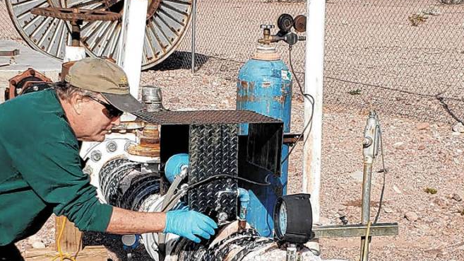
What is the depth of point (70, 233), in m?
5.543
